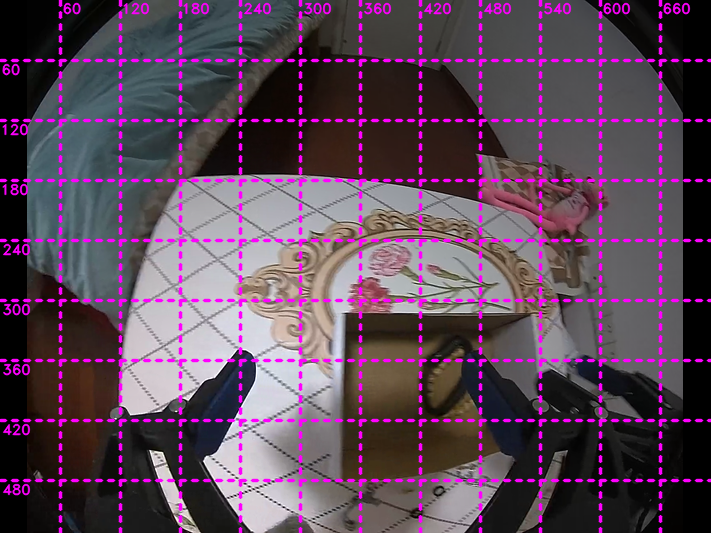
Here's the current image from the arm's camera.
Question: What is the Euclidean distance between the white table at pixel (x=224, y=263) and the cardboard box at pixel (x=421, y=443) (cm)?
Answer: ~27.5 cm

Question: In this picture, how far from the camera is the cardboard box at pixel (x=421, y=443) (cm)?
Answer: ~20.1 cm

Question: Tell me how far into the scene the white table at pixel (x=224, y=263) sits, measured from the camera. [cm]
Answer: ~24.7 cm

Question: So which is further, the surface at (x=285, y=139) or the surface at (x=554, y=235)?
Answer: The surface at (x=285, y=139)

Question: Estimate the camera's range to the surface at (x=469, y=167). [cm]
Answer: ~103.0 cm

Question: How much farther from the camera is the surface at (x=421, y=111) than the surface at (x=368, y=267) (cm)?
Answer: ~91.0 cm

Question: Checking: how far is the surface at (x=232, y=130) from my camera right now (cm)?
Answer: ~94.3 cm

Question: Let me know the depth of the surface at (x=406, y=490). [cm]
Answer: ~18.1 cm

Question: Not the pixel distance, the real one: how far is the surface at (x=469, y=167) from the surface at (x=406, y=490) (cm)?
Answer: ~122.4 cm

